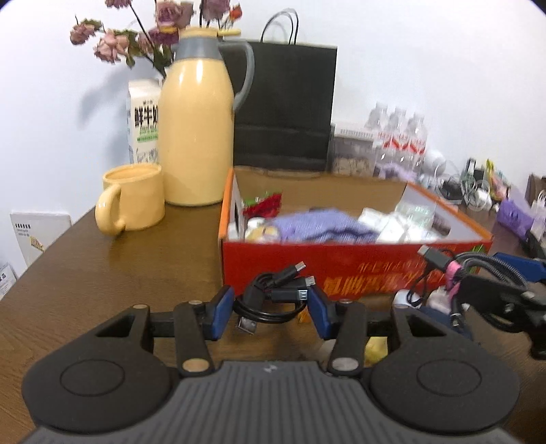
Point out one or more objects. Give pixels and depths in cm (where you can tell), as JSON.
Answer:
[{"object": "red box", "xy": [341, 270], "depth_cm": 21.5}, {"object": "black cable", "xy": [273, 297]}]

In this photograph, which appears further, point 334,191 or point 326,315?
point 334,191

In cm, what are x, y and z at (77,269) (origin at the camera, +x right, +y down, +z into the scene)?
(-23.7, 5.1, 24.2)

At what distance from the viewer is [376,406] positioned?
0.140 feet

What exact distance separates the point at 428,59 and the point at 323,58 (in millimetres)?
393

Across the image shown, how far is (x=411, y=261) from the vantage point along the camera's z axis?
222 mm

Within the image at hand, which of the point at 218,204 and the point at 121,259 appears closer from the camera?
the point at 121,259

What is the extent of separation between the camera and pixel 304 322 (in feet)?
0.704

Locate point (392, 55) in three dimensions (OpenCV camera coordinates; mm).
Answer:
(340, -484, 535)

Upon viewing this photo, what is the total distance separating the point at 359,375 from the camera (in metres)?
0.055

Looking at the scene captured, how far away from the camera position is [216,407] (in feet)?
0.144

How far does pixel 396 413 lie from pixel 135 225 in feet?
1.233

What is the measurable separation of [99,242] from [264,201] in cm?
24.8

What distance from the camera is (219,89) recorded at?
0.367 metres

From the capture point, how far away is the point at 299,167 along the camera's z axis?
560 millimetres

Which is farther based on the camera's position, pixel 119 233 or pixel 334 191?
pixel 334 191

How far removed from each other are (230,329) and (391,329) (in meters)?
0.150

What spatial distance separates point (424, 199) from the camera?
1.259ft
